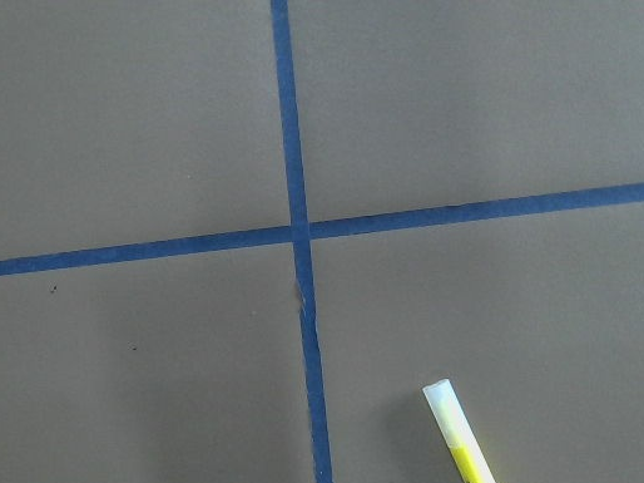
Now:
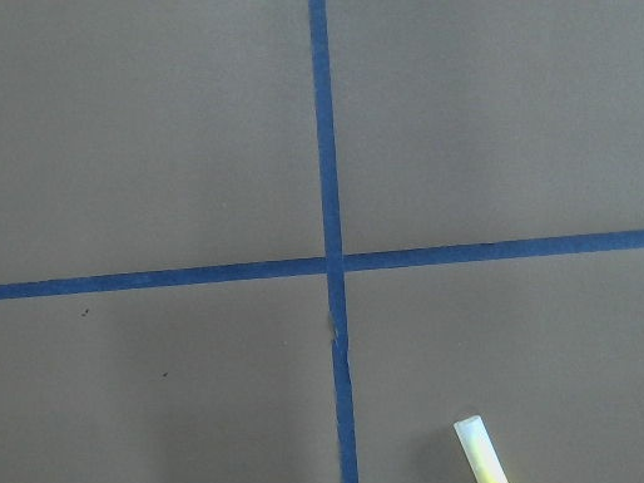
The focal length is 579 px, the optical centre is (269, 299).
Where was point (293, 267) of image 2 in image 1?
[259, 237]
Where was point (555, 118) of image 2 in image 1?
[517, 78]
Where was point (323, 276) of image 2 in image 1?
[289, 245]
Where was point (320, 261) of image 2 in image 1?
[285, 230]
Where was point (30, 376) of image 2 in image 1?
[1, 355]
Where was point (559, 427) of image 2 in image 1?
[528, 388]
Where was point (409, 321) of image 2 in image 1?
[375, 287]
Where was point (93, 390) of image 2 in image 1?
[63, 367]
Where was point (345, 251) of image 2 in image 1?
[310, 219]
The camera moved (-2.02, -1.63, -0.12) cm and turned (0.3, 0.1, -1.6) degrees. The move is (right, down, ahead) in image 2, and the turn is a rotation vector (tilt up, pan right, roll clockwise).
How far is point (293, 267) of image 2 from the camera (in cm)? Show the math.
In image 1: (259, 237)
Lens distortion: small
Corrected for the turn = (259, 237) rotated by (-0.3, -0.1, 1.6) degrees = (260, 240)
Disparity in x = 260 - 293 = -33 px
Pixels from centre = 260 - 269 = -9 px
Depth = (focal length * move right - pixels from centre * move ahead) / disparity = (579 * (-2.02) - (-9) * (-0.12)) / (-33) = (-1169.58 - 1.08) / (-33) = -1170.66 / (-33) = 35.5 cm
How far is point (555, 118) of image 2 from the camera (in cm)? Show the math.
In image 1: (517, 78)
Lens distortion: small
Corrected for the turn = (517, 78) rotated by (-0.3, -0.1, 1.6) degrees = (521, 89)
Disparity in x = 521 - 555 = -34 px
Pixels from centre = 521 - 269 = 252 px
Depth = (focal length * move right - pixels from centre * move ahead) / disparity = (579 * (-2.02) - 252 * (-0.12)) / (-34) = (-1169.58 - (-30.24)) / (-34) = -1139.34 / (-34) = 33.5 cm
